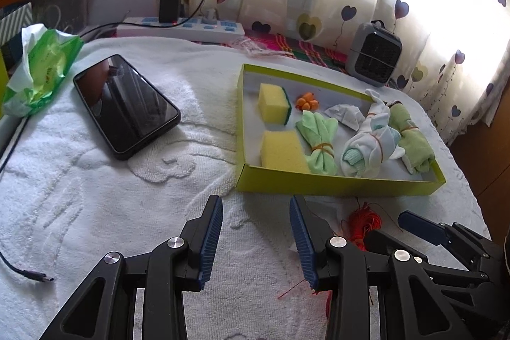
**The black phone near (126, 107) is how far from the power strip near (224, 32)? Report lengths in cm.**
26.0 cm

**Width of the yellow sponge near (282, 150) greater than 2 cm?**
Yes

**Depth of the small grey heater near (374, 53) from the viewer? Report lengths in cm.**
38.1 cm

